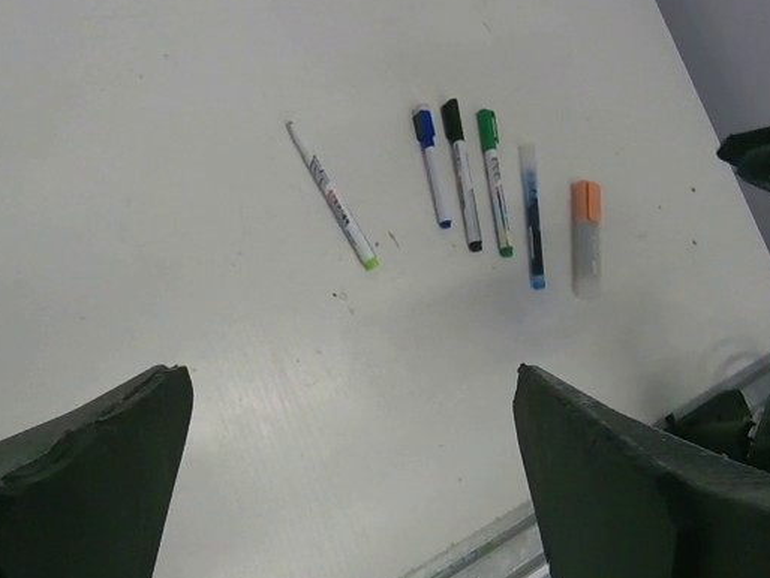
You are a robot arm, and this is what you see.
[request] Distance from the jaw tips to the green-capped pen along the approach axis (mm)? Roughly is fine.
[reply] 393 mm
[request] quick check: the green-capped pen left or right of the tool tip
[reply] right
[request] Left or right: where is the blue pen cap located at column 424, row 125 relative to the jaws?
[reply] right
[request] How far forward is the blue pen cap located at column 424, row 125, measured from the fingertips along where the gripper points (mm)? Roughly is fine.
[reply] 355 mm
